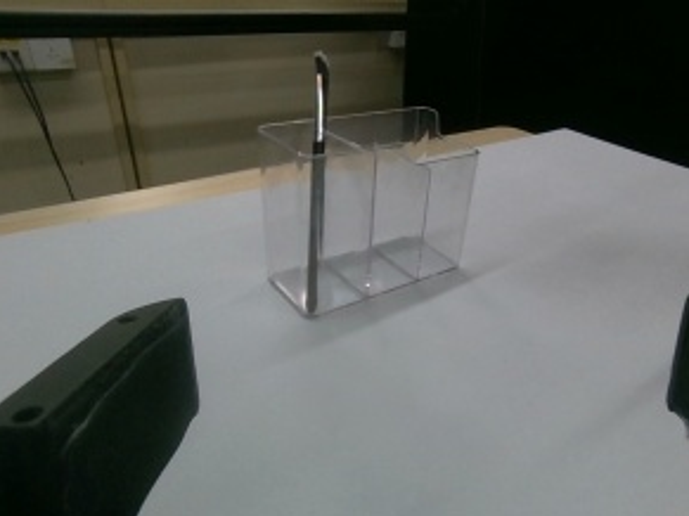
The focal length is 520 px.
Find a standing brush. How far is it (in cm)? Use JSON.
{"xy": [316, 178], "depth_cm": 26.0}
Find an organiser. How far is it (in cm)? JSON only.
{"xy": [372, 211], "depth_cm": 28.5}
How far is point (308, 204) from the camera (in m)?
0.266
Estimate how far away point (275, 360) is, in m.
0.275
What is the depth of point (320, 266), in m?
0.292
